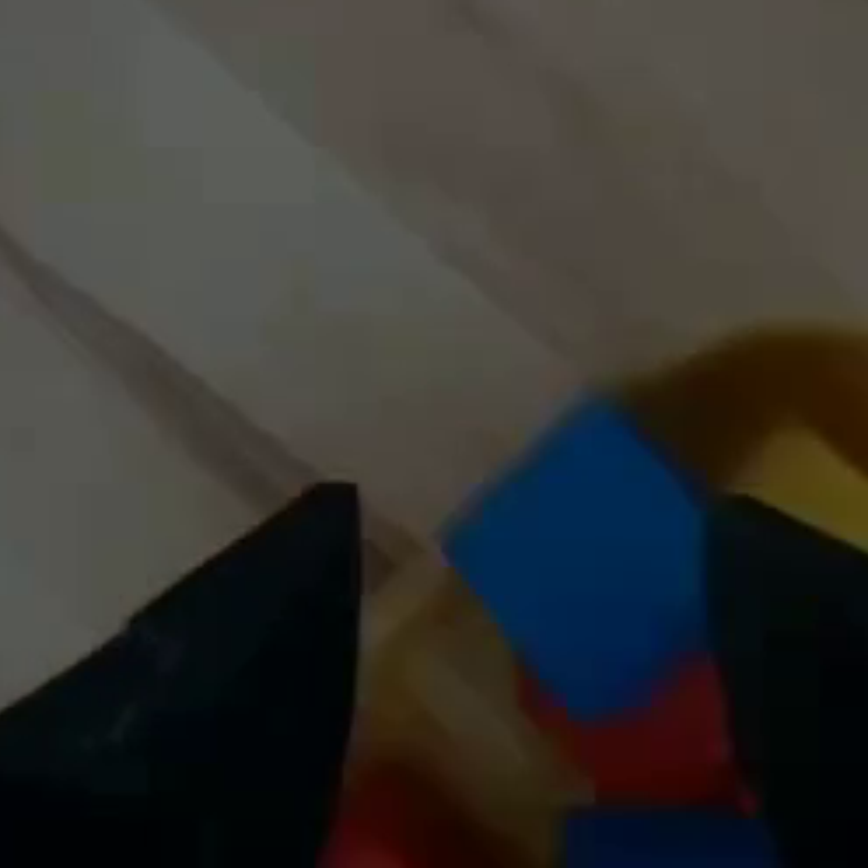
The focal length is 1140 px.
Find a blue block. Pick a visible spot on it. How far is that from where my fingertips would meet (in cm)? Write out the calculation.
Where the fingertips would meet: pixel (551, 533), depth ≈ 10.9 cm
Blue block: pixel (586, 561), depth ≈ 14.7 cm
Forward = object depth - fingertip depth = 14.7 - 10.9 = 3.8 cm
Right of the fingertips ≈ 0.8 cm
Down from the fingertips ≈ 1.0 cm
Total distance = √(forward² + right² + down²) = √(3.8² + 0.8² + 1.0²) = 4.0 cm
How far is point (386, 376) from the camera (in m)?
0.199
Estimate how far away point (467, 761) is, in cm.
19.4
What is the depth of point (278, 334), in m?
0.199
